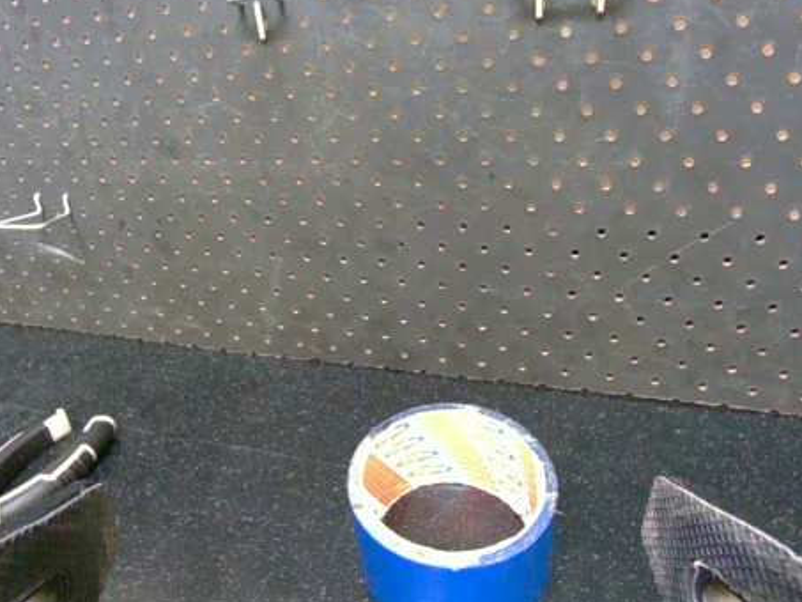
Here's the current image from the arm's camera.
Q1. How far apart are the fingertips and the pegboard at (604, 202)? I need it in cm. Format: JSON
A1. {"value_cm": 26.4}

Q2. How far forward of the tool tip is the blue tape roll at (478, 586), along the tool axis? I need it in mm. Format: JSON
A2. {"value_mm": 69}

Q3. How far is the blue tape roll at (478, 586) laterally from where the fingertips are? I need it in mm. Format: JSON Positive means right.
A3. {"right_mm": 36}

